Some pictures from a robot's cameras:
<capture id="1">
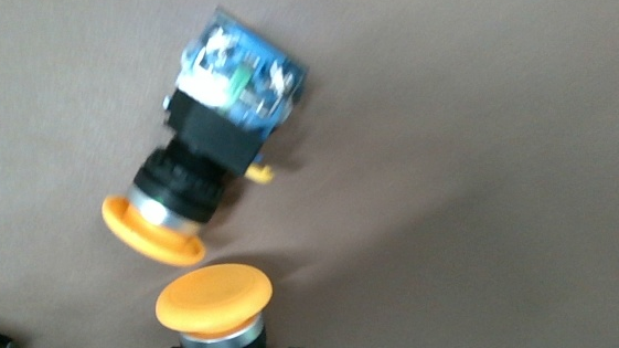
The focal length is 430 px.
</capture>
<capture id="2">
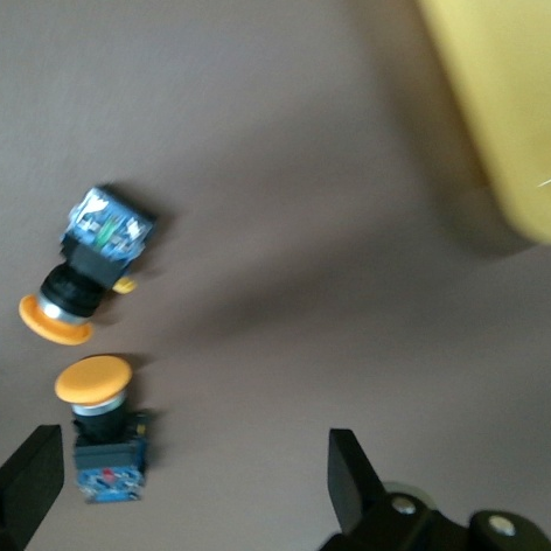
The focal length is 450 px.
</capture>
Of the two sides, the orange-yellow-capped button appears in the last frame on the left.
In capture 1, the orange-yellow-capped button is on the left.
